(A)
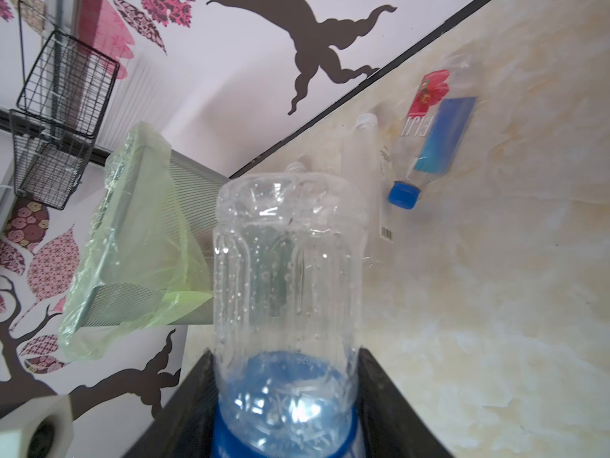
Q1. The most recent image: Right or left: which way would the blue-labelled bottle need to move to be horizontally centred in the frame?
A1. Left

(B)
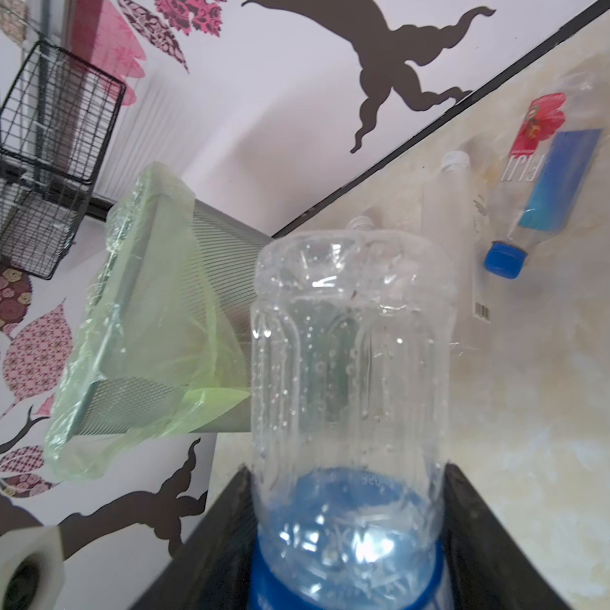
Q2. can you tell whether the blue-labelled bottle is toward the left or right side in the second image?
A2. Right

